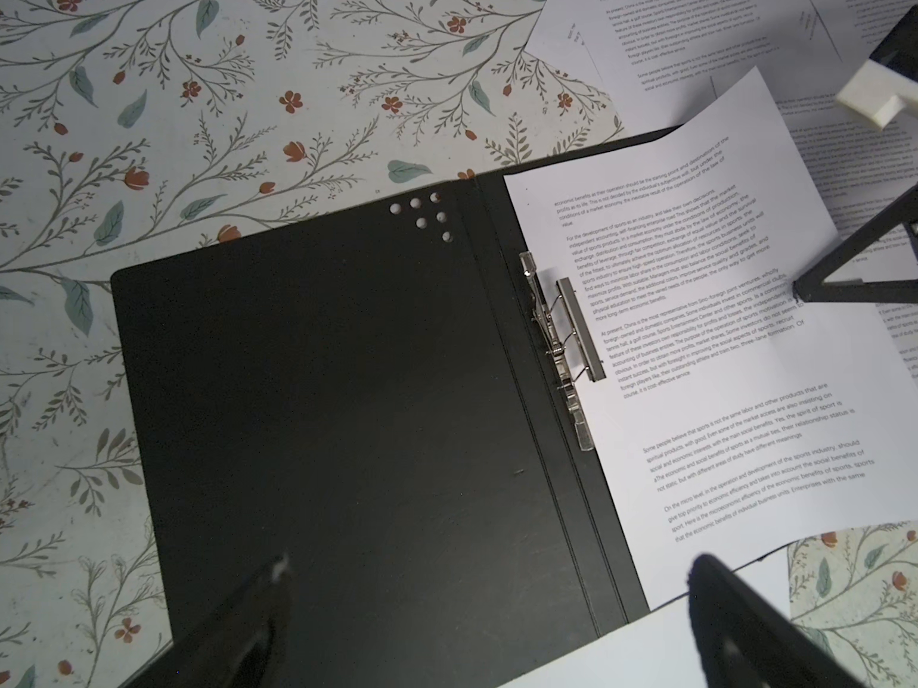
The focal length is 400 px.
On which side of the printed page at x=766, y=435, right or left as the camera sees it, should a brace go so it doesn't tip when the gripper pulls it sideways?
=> left
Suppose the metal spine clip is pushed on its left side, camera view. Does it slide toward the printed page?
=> yes
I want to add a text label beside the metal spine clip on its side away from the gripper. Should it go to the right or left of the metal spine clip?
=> right
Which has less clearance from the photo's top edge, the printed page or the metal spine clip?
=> the metal spine clip
